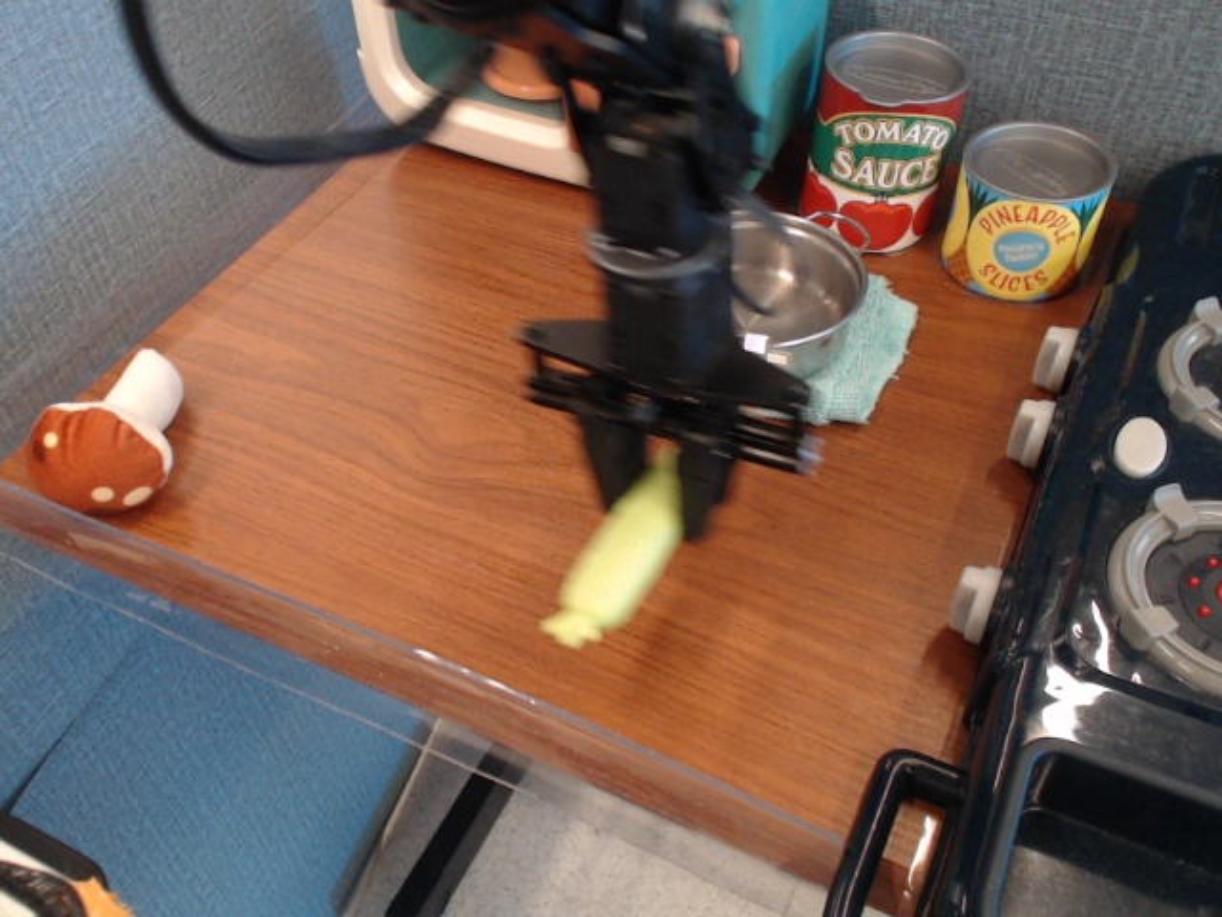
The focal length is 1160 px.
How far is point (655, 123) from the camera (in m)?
0.330
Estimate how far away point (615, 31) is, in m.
0.266
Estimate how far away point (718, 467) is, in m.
0.377
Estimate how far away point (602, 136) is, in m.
0.325
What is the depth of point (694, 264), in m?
0.337
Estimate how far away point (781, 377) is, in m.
0.365
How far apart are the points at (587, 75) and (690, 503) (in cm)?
14.8
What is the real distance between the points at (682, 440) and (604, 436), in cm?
3.0
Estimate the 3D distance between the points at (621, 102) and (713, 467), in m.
0.117
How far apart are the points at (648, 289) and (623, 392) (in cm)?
5.6
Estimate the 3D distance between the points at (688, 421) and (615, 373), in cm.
2.9
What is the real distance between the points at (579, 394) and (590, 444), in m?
0.018
